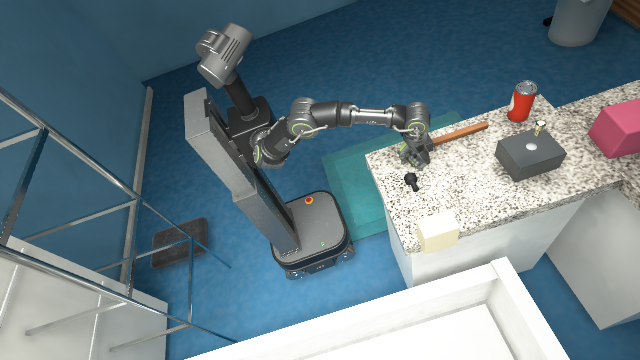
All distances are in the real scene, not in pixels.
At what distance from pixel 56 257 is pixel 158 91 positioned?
2465mm

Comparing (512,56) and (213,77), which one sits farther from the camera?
(512,56)

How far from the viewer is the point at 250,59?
3.373 metres

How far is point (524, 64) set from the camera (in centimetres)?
245.5

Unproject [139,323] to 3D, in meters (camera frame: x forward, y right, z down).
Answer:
(1.737, -0.934, 0.743)

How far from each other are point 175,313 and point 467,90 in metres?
2.472

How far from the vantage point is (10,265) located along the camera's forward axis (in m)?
1.211

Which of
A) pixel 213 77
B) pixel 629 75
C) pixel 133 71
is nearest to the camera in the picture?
pixel 213 77

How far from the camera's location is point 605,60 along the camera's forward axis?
2.298 m

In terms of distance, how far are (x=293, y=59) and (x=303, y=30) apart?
460 millimetres

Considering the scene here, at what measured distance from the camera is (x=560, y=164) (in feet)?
3.314

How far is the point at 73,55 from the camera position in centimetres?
251.9

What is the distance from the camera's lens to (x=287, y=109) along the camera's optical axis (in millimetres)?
2814

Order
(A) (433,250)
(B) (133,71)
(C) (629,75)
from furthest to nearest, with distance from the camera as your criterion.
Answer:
(B) (133,71)
(C) (629,75)
(A) (433,250)

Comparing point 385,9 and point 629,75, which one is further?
point 385,9

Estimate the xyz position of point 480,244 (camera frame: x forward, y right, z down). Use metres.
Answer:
(1.216, 0.581, 0.234)

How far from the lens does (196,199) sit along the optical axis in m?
2.499

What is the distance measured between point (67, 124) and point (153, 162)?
71.3 cm

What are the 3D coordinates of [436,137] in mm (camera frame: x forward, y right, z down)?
(1177, 409, -149)

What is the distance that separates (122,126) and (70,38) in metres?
0.722

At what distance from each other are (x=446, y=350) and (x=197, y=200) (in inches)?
74.46

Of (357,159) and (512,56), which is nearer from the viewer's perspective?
(357,159)

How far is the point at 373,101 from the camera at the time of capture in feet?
8.597
